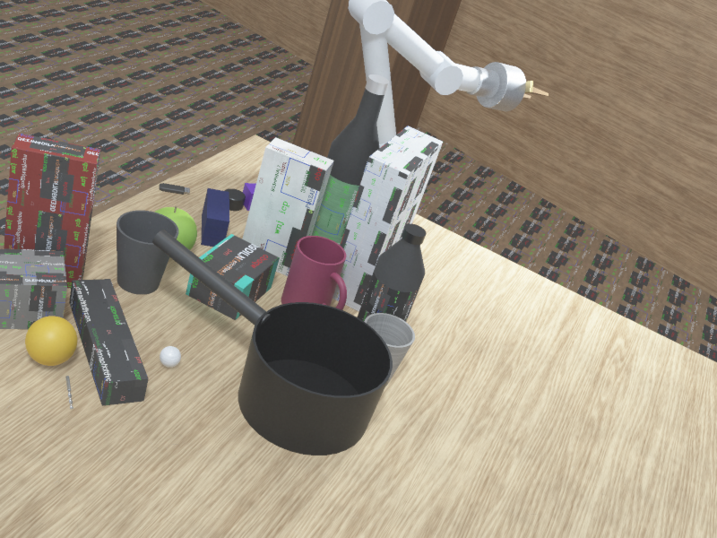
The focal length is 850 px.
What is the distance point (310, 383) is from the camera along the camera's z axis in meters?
1.09

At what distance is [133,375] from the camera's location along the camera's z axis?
961 millimetres

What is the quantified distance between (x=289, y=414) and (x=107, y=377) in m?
0.21

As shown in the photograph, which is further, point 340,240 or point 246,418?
point 340,240

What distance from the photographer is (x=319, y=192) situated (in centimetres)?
119.4

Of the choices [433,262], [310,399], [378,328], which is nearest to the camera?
[310,399]

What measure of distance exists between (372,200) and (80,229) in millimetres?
382

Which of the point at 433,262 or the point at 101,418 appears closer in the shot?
the point at 101,418

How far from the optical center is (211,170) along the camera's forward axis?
1472 mm

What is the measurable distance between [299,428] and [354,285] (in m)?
0.32

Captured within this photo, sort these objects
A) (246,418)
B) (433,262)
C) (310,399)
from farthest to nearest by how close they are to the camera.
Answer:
(433,262) > (246,418) > (310,399)

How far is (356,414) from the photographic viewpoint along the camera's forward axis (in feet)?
3.19

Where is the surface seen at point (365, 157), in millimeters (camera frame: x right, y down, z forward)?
(10, -160, 1228)

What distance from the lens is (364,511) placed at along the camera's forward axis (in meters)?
0.94

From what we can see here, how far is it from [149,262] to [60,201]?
13.5 centimetres

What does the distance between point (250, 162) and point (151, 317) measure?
1.652 feet

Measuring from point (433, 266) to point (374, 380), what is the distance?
40.0 centimetres

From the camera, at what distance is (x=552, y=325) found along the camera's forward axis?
1.38 metres

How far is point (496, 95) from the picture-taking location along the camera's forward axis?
4.844 ft

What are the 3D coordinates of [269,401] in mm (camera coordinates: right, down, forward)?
(-100, 149, 963)

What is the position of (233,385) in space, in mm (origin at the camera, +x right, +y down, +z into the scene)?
(-153, 142, 1049)

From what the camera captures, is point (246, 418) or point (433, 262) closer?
point (246, 418)

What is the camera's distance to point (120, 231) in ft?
3.57
